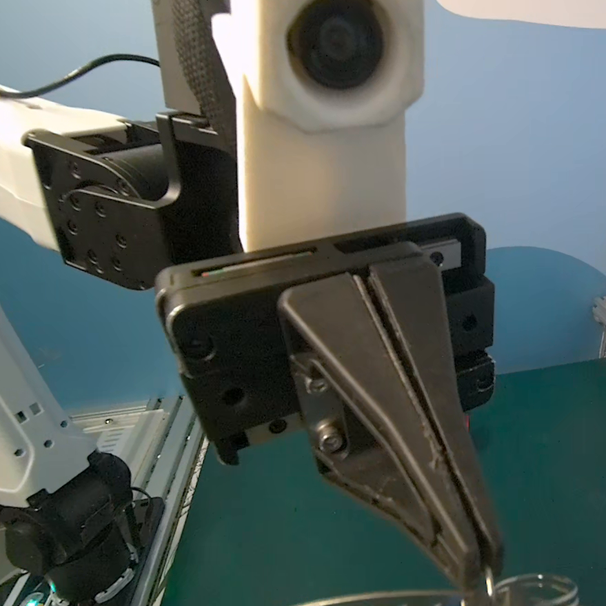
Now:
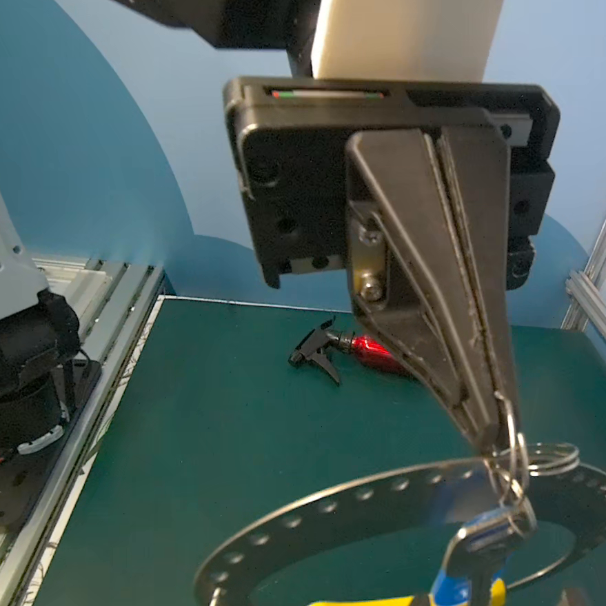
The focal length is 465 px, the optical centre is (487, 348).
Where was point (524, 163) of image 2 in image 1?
moved
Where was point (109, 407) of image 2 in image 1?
[173, 538]
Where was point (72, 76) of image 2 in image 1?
hidden
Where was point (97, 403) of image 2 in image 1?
[163, 537]
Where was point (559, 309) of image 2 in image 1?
[592, 339]
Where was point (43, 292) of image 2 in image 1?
[92, 455]
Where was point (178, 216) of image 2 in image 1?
hidden
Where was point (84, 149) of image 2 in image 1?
[129, 307]
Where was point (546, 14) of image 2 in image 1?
[510, 69]
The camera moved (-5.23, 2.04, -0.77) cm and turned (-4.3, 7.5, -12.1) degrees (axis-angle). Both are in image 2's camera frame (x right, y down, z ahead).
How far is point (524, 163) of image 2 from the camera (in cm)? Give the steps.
Same point in image 1: it moved, so can't triangulate
Estimated depth ≈ 15.4 cm
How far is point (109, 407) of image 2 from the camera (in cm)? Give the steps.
Same point in image 1: (173, 538)
Lens distortion: small, but non-square pixels can throw off triangulation
Estimated depth ≈ 49.7 cm
